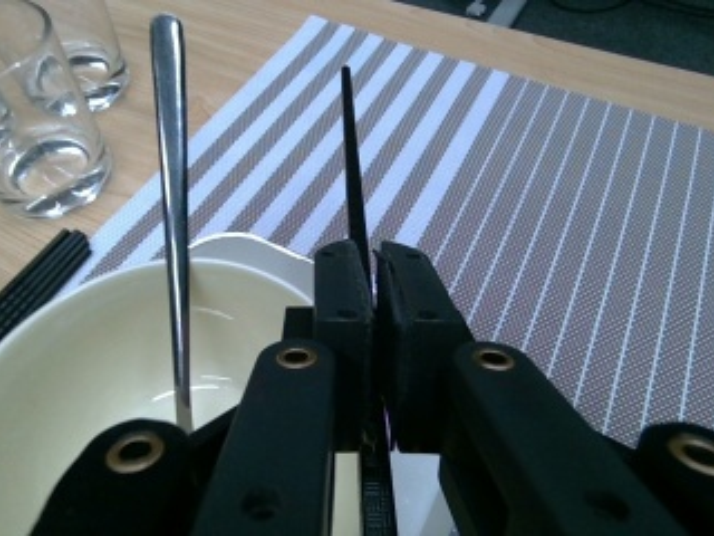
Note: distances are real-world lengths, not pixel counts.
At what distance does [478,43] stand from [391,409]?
322 mm

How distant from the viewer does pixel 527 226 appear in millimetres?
252

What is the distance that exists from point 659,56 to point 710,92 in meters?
1.312

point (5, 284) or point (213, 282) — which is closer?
point (213, 282)

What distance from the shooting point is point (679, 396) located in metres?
0.205

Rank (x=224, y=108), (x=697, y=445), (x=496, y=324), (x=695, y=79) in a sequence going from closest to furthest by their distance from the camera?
(x=697, y=445) < (x=496, y=324) < (x=224, y=108) < (x=695, y=79)

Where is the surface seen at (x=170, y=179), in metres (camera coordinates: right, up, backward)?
(-0.058, 0.027, -0.148)

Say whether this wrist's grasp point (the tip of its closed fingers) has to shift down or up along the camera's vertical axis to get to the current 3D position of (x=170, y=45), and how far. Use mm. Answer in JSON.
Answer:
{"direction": "up", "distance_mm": 73}

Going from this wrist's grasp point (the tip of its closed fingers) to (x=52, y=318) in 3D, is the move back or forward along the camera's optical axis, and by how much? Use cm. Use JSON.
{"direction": "forward", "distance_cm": 3.2}

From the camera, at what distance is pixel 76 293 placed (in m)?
0.147

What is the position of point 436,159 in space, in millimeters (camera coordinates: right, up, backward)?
(44, 61, -277)

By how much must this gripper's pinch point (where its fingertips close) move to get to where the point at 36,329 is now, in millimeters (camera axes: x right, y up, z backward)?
(-100, -12, -29)

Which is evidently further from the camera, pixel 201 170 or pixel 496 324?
pixel 201 170

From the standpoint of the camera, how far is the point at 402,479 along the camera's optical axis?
0.183 meters

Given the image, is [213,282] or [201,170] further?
[201,170]

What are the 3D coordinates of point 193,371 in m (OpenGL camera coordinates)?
(-0.063, -0.040, -0.183)

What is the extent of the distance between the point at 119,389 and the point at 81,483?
0.133m

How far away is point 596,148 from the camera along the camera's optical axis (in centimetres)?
28.4

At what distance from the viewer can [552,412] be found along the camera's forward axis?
0.062 metres

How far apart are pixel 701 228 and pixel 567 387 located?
0.120m

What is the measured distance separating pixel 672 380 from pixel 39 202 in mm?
311

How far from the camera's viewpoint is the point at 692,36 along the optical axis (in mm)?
1430

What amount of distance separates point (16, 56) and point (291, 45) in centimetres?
17.0

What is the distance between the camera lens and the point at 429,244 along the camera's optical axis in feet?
0.804

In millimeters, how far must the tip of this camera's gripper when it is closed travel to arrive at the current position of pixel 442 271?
130

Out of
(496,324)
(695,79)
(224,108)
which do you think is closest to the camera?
(496,324)

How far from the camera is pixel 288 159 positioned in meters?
0.276
